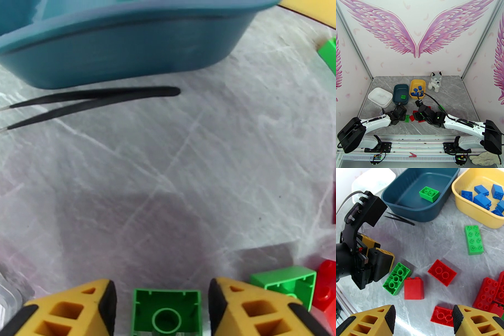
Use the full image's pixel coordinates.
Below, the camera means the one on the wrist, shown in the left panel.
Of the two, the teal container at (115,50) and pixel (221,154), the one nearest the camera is the teal container at (115,50).
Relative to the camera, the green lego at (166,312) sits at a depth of 3.6 in.
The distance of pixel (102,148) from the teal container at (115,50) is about 2.0 in.
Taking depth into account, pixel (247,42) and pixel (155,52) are 3.0 in apart.
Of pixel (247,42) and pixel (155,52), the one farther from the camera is pixel (247,42).
